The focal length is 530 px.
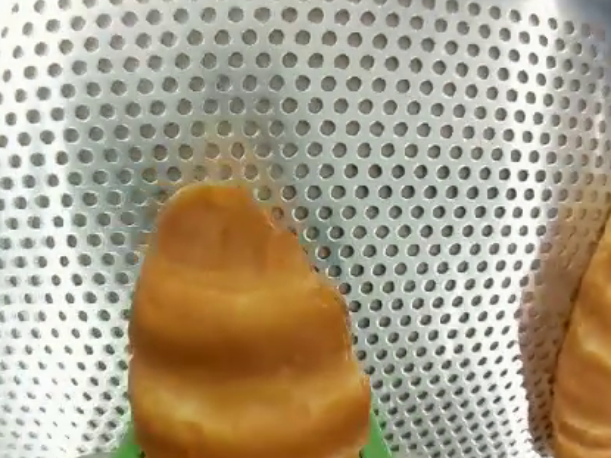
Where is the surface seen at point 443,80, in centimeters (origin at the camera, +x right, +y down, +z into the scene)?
(4.6, -4.9, 16.7)

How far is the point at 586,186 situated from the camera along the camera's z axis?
0.190 metres

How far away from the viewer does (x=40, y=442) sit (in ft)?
0.618

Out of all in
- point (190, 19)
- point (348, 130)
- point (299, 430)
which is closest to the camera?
point (299, 430)

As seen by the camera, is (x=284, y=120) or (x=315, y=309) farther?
(x=284, y=120)

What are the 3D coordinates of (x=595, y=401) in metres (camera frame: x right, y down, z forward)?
(0.117, 0.065, 0.183)

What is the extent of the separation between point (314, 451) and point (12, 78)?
0.140 meters

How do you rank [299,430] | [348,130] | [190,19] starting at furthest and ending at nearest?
[348,130], [190,19], [299,430]

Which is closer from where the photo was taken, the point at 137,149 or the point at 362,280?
the point at 137,149

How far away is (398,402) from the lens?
8.16 inches

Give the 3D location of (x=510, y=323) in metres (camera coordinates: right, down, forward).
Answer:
(0.084, 0.037, 0.204)

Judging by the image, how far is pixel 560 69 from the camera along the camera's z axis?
17.3 centimetres

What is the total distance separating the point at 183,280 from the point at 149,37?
8.7 cm

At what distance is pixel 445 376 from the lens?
0.676 ft

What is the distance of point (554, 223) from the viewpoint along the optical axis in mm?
193

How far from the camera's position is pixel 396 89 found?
16.7 centimetres

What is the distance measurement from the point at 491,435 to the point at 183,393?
7.03 inches

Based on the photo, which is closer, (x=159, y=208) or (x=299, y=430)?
(x=299, y=430)

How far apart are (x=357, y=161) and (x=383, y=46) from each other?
0.038m

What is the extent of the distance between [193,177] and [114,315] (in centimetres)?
5.7

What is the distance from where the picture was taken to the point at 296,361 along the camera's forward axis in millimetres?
99

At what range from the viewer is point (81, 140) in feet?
0.510

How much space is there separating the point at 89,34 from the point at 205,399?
0.114 meters
